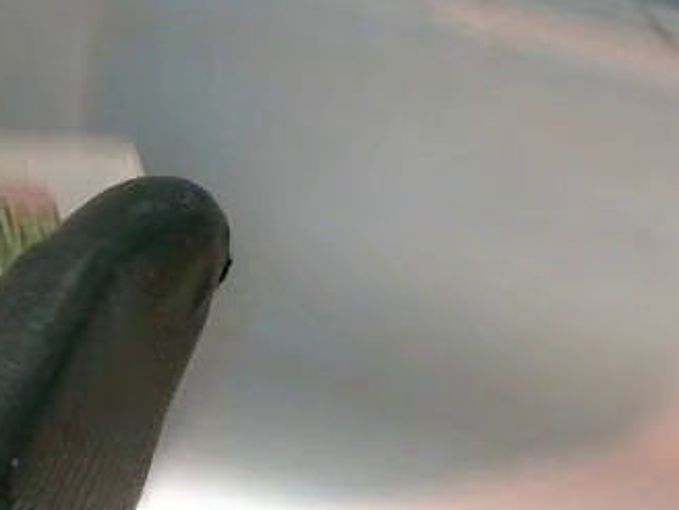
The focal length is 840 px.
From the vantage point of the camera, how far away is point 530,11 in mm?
275

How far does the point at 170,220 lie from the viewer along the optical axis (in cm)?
8.8

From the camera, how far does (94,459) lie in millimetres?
73

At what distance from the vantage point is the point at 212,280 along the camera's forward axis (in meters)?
0.101

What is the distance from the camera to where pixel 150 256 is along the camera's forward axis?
0.083 metres

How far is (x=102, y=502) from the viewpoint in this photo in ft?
0.251
